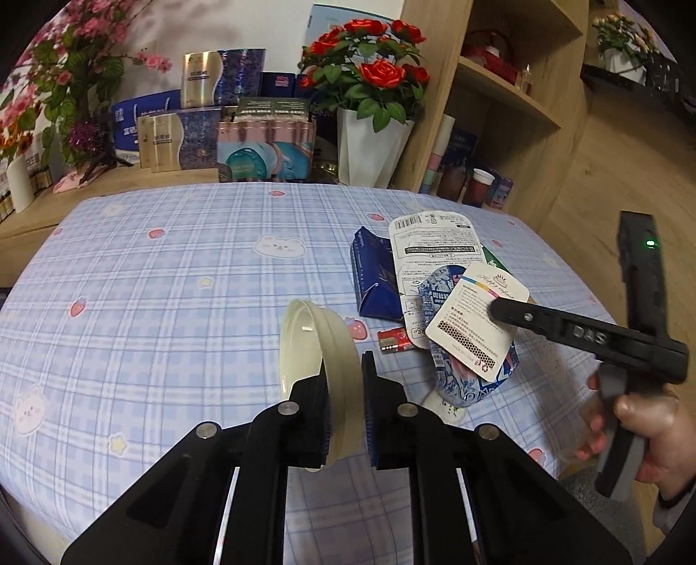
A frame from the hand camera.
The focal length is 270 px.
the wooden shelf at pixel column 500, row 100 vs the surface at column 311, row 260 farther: The wooden shelf at pixel column 500, row 100.
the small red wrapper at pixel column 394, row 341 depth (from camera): 23.9 centimeters.
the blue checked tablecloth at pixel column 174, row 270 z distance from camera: 26.8 centimeters.
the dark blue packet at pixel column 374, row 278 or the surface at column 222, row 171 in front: The dark blue packet at pixel column 374, row 278.
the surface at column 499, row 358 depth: 18.3 centimeters.
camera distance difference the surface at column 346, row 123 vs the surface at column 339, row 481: 34.0 centimeters.
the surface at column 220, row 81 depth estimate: 46.3 centimeters.
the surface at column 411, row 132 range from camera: 54.5 centimeters.
